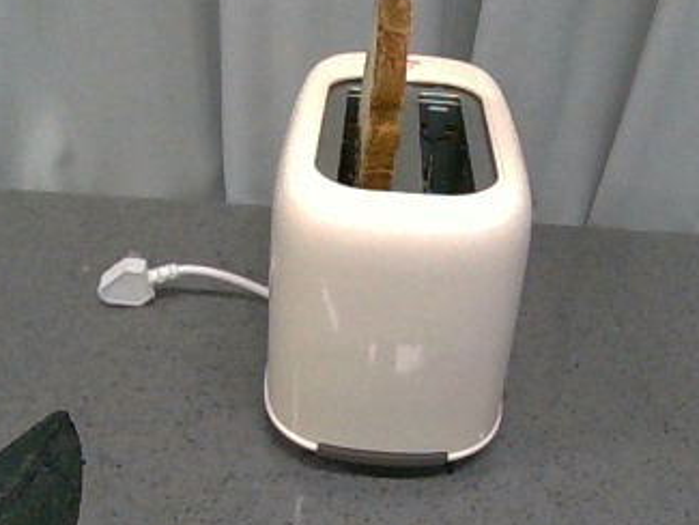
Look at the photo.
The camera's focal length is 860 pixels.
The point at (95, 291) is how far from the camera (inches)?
24.3 inches
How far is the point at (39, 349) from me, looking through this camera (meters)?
0.560 meters
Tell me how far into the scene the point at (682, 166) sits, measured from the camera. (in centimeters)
69.2 centimeters
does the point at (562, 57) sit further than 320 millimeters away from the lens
yes
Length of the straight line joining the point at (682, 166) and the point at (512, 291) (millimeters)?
335 millimeters
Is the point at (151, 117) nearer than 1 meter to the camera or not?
yes
